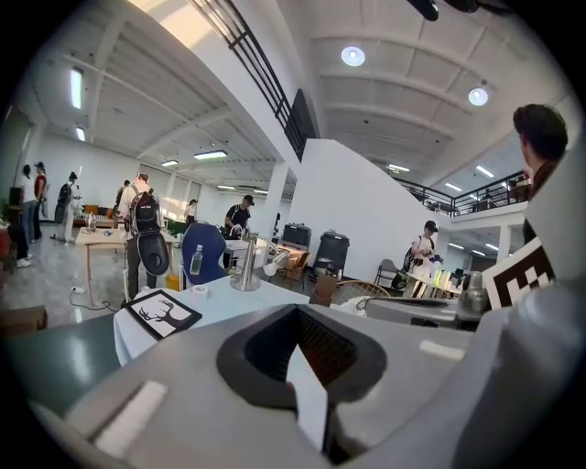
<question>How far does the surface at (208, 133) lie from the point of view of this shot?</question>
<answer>2.087 m.</answer>
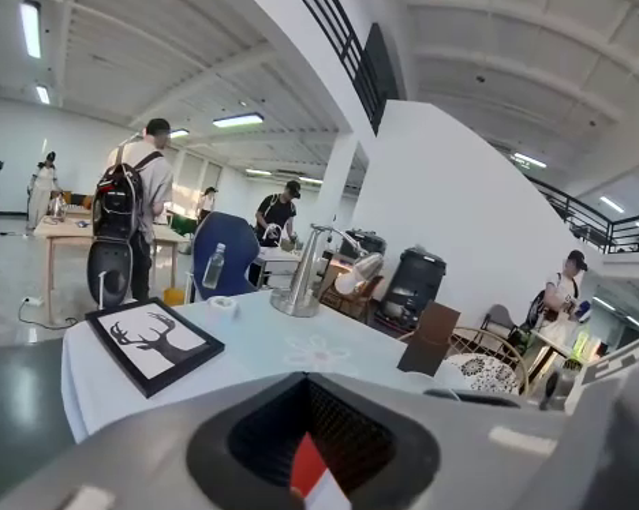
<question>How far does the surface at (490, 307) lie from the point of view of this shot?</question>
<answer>2.415 m.</answer>
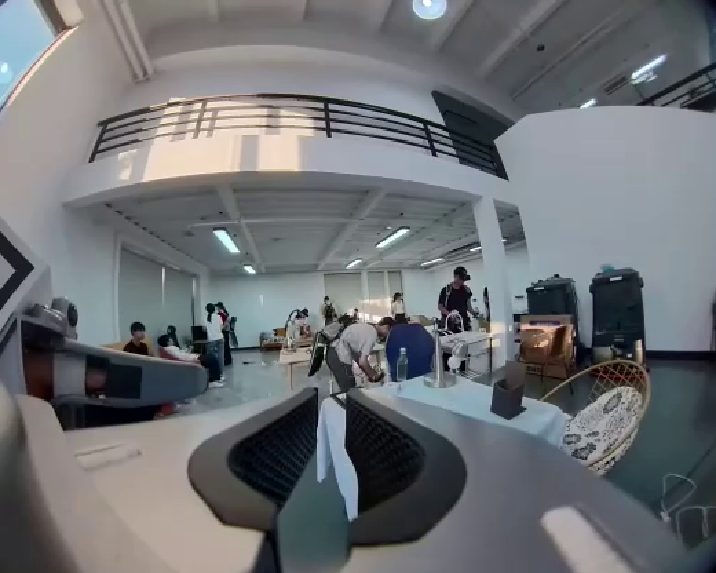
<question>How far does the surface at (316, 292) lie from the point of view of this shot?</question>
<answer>5.166 m.</answer>
